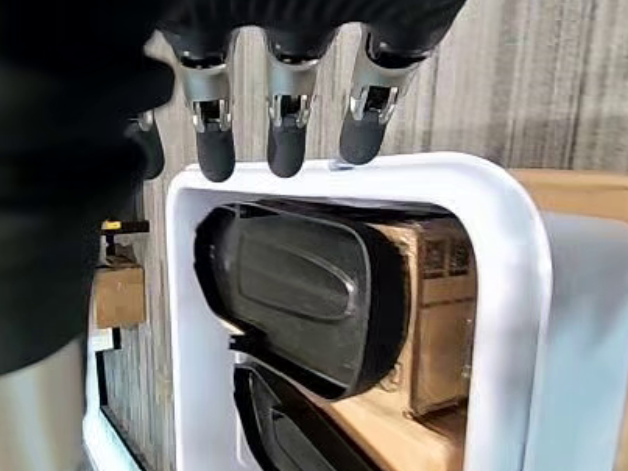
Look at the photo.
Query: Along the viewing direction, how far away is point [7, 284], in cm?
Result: 6.6
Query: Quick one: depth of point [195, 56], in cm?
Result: 13.2
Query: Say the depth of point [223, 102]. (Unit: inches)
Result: 6.4
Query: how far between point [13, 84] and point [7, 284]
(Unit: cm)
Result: 2.9
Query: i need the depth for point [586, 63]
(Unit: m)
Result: 0.574
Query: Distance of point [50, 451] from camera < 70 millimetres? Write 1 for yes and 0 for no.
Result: 0
